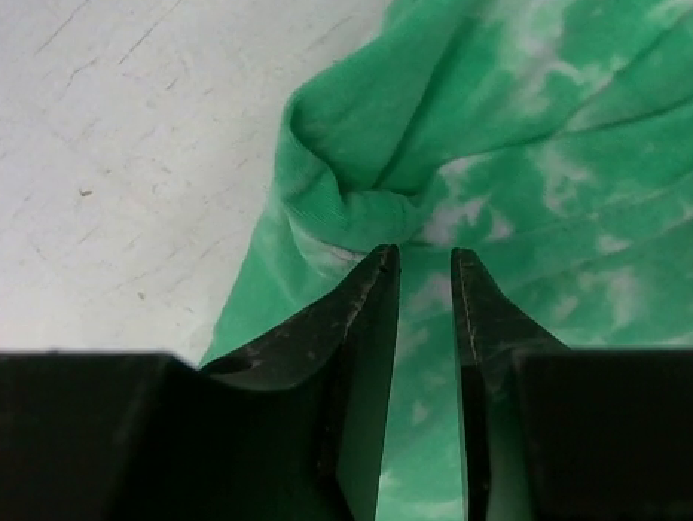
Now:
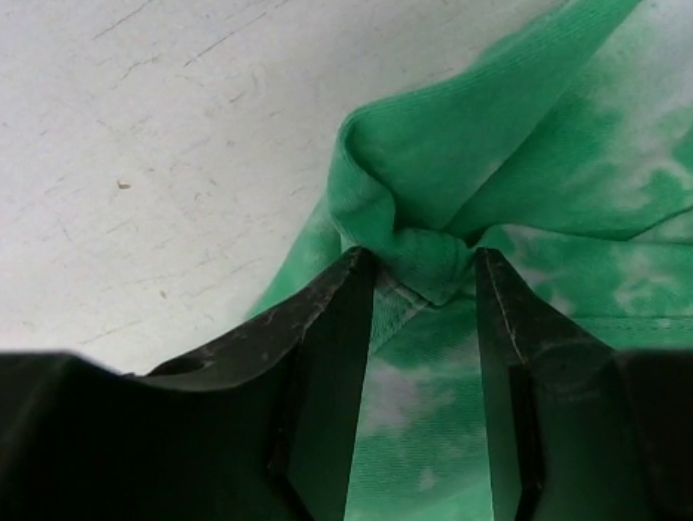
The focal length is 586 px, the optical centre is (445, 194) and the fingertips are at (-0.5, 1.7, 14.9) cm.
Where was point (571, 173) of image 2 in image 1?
[477, 88]
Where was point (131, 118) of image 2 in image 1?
[81, 124]
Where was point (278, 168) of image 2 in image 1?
[222, 144]
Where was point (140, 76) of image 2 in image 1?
[82, 82]
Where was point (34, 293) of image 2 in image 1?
[22, 322]
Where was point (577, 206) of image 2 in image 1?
[492, 123]
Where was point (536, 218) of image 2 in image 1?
[460, 144]
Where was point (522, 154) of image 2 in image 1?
[437, 81]
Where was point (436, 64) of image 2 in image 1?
[337, 15]
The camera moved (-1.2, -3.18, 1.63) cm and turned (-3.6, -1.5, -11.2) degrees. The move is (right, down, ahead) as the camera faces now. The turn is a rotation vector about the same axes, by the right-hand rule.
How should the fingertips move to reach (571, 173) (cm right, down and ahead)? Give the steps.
Same point in image 1: (477, 88)
Lens distortion: small
Corrected for the turn = (477, 88) rotated by (3.6, 1.5, 11.2) degrees = (517, 59)
Disparity in y = 59 - 173 = -114 px
Pixels from centre = 59 - 194 = -135 px
Depth = (focal length * move down - pixels from centre * move ahead) / disparity = (586 * (-3.18) - (-135) * 1.63) / (-114) = (-1863.48 - (-220.05)) / (-114) = -1643.43 / (-114) = 14.4 cm
Right of the camera = (x - centre x) * depth / focal length = (571 - 445) * 14.4 / 586 = 3.1 cm
Down from the camera = (y - centre y) * depth / focal length = (173 - 194) * 14.4 / 586 = -0.5 cm
Offset = (right, down, depth) - fingertips = (3.1, -0.5, 14.4) - (-0.5, 1.7, 14.9) = (3.6, -2.2, -0.5) cm
Would the fingertips close on that exact spot? maybe
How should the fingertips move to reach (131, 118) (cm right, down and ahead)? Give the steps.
Same point in image 1: (81, 124)
Lens distortion: small
Corrected for the turn = (81, 124) rotated by (3.6, 1.5, 11.2) degrees = (121, 20)
Disparity in y = 20 - 118 = -98 px
Pixels from centre = 20 - 194 = -174 px
Depth = (focal length * move down - pixels from centre * move ahead) / disparity = (586 * (-3.18) - (-174) * 1.63) / (-98) = (-1863.48 - (-283.62)) / (-98) = -1579.86 / (-98) = 16.1 cm
Right of the camera = (x - centre x) * depth / focal length = (131 - 445) * 16.1 / 586 = -8.6 cm
Down from the camera = (y - centre y) * depth / focal length = (118 - 194) * 16.1 / 586 = -2.1 cm
Offset = (right, down, depth) - fingertips = (-8.6, -2.1, 16.1) - (-0.5, 1.7, 14.9) = (-8.1, -3.8, 1.2) cm
Would the fingertips close on that exact spot? no
